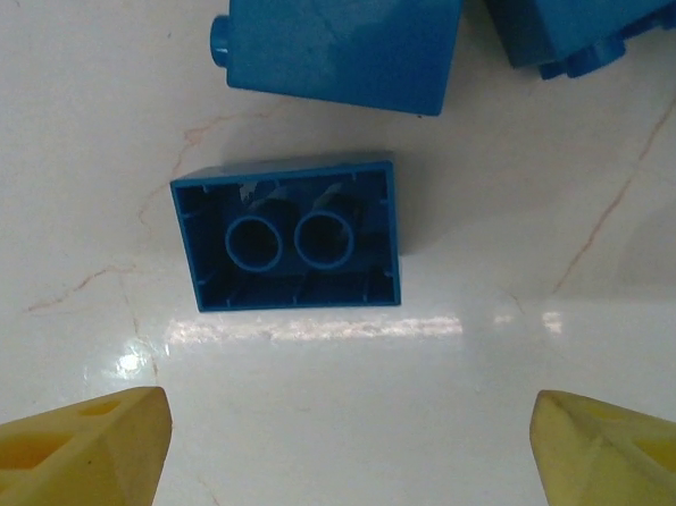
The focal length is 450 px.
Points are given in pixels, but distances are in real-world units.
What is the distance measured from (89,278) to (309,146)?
80 millimetres

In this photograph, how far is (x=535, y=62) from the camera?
0.08 metres

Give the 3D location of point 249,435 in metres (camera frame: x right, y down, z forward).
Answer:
(-0.029, 0.060, 0.147)

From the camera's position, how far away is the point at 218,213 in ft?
0.35

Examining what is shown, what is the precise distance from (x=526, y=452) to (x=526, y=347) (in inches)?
1.45

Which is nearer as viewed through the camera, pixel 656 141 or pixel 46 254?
pixel 656 141

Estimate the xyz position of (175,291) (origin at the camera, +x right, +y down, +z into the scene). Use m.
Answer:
(-0.048, 0.011, 0.132)

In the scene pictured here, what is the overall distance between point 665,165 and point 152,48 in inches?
4.93

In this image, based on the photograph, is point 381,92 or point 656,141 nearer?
point 381,92

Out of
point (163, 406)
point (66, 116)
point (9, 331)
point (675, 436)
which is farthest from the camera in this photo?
point (9, 331)

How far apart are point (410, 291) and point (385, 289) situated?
0.02 meters

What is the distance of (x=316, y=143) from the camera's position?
11.1 cm

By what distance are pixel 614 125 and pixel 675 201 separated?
2.4cm

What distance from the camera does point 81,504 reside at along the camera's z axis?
0.217ft

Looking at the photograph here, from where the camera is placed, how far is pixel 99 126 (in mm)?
118

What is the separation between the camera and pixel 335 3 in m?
0.07

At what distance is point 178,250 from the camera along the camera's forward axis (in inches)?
5.01

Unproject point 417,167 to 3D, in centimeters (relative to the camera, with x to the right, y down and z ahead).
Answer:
(2.0, -2.1, 11.0)

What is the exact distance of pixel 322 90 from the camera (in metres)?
0.08

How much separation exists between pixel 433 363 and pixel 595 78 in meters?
0.08

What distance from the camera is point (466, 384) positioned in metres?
0.13

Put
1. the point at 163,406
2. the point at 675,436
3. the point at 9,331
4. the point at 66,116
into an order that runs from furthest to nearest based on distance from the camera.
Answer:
1. the point at 9,331
2. the point at 66,116
3. the point at 163,406
4. the point at 675,436

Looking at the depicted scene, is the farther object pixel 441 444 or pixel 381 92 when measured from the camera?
pixel 441 444
